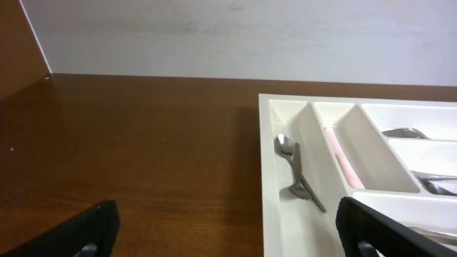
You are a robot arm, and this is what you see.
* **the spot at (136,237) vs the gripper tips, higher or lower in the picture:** lower
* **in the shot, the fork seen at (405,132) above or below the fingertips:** above
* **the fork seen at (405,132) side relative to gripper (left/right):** right
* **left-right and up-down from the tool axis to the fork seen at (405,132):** right 0.308 m; down 0.111 m
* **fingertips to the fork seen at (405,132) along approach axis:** 0.290 m
